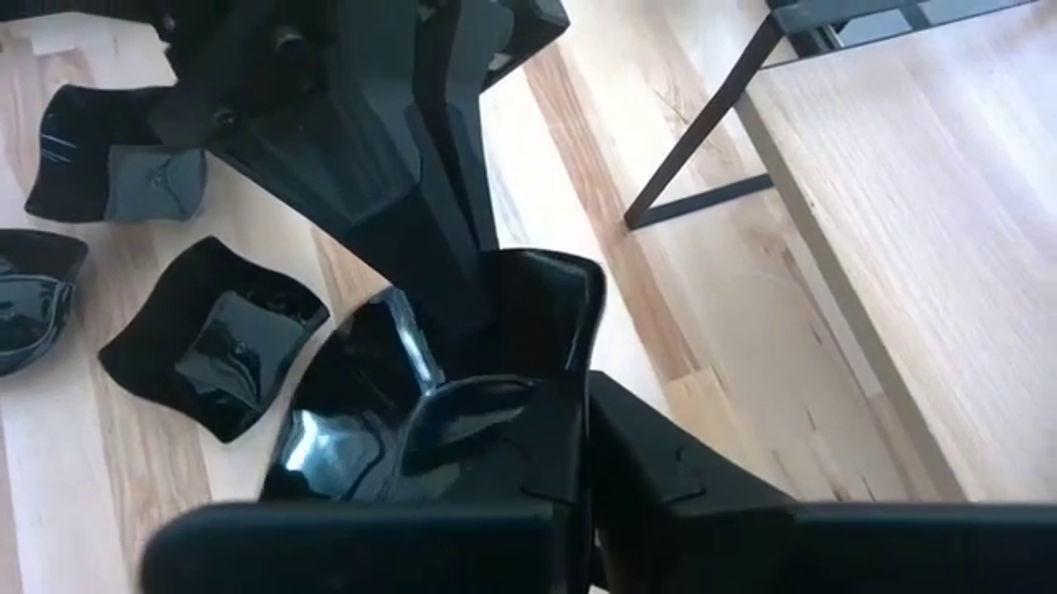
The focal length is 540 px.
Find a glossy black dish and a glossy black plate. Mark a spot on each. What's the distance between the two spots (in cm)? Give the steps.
Glossy black dish: pixel (200, 355), depth: about 29.1 cm
Glossy black plate: pixel (116, 179), depth: about 30.7 cm
Offset across the image: about 11.7 cm
Depth offset = 30.7 - 29.1 = 1.6 cm
Straight-line distance = sqrt(offset across the image^2 + depth offset^2) = sqrt(11.7^2 + 1.6^2) = 11.8 cm
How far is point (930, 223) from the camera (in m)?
0.22
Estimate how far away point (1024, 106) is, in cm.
24.5
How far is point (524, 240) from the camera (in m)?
0.35
